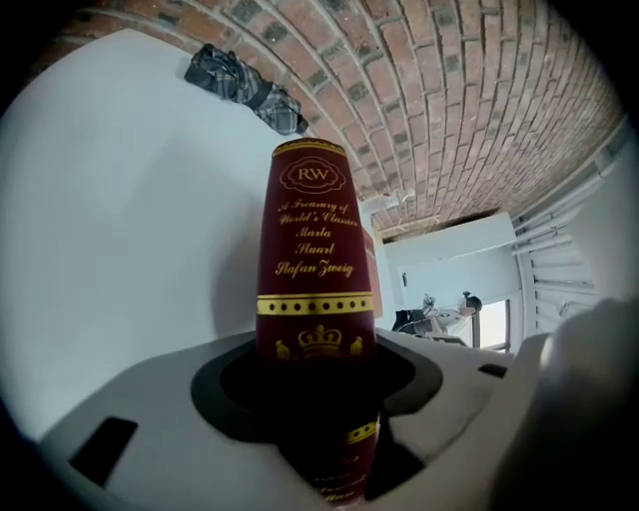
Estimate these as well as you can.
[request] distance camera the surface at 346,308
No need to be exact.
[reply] 3 inches
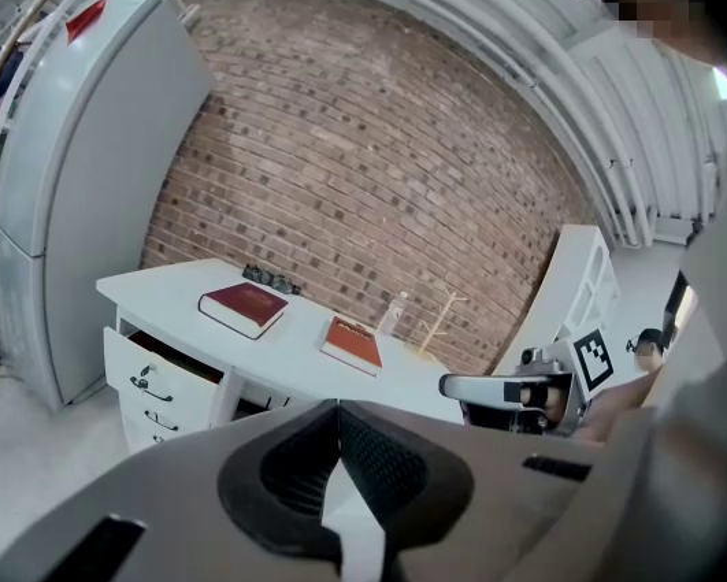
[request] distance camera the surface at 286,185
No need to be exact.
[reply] 32 inches
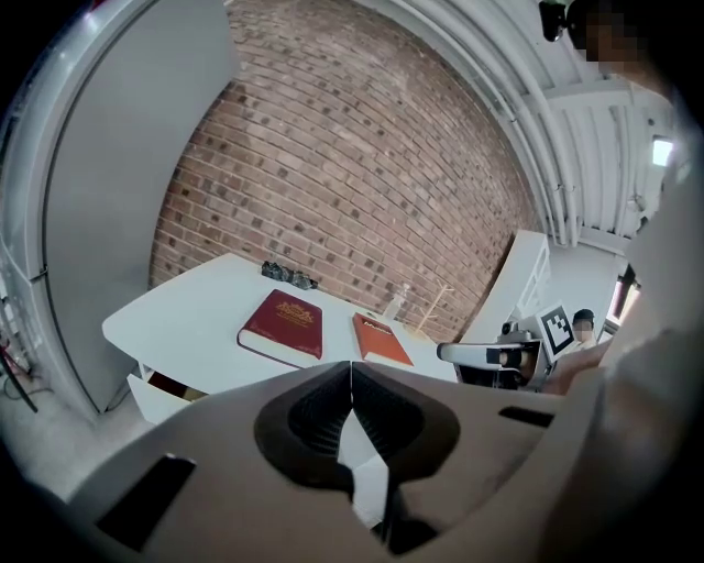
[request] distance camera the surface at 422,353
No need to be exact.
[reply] 27 inches
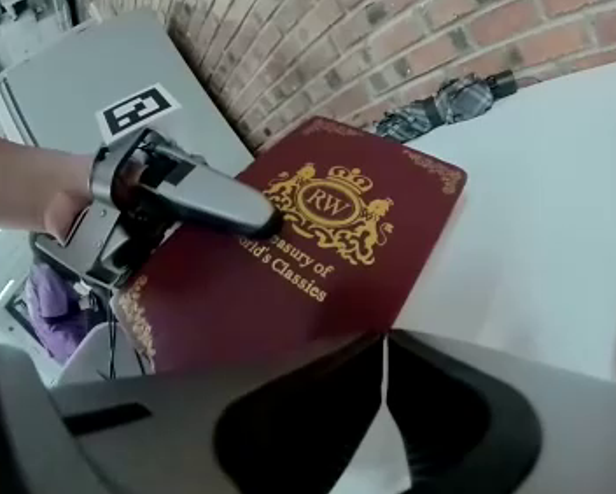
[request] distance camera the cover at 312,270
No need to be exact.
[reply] 6 inches
